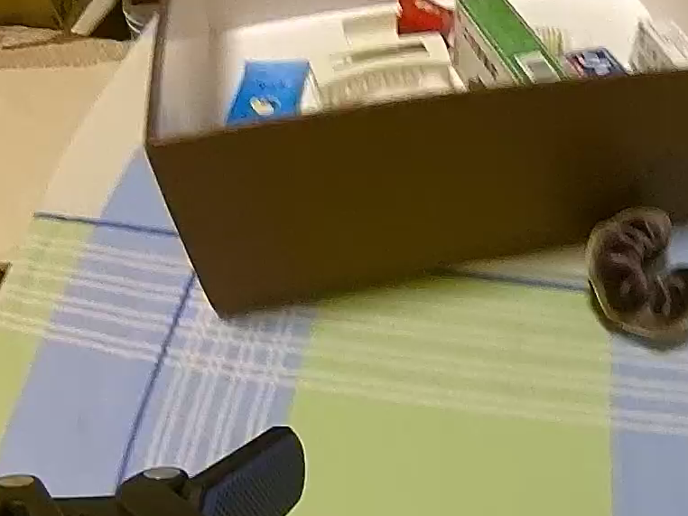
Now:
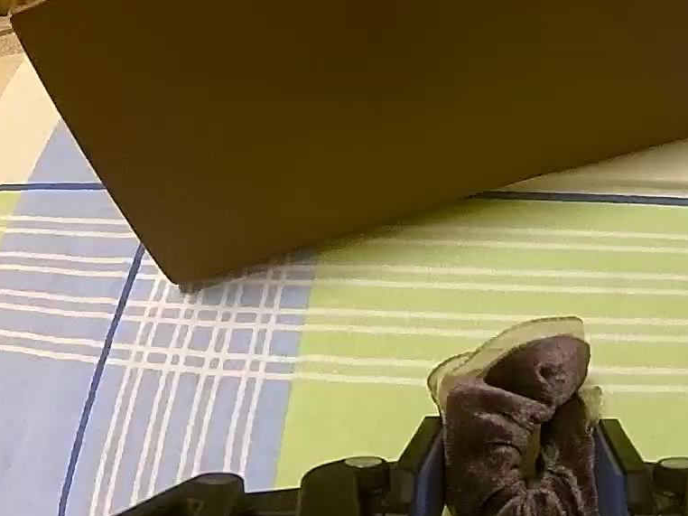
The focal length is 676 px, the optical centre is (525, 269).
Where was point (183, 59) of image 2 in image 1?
[251, 180]
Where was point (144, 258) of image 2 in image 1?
[194, 290]
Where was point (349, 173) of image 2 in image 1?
[346, 253]
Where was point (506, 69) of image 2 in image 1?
[453, 197]
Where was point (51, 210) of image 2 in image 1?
[117, 243]
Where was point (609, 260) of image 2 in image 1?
[516, 326]
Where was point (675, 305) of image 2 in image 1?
[557, 361]
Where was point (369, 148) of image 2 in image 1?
[360, 239]
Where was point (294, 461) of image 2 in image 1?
hidden
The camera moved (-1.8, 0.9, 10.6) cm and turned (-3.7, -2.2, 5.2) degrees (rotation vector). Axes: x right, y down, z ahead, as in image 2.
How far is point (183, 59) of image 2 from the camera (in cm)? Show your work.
In image 1: (251, 180)
Lens distortion: too large to triangulate
Depth by eye ≈ 14.1 cm
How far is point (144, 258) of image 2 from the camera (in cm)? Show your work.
In image 1: (194, 290)
Lens distortion: too large to triangulate
Depth by eye ≈ 21.9 cm
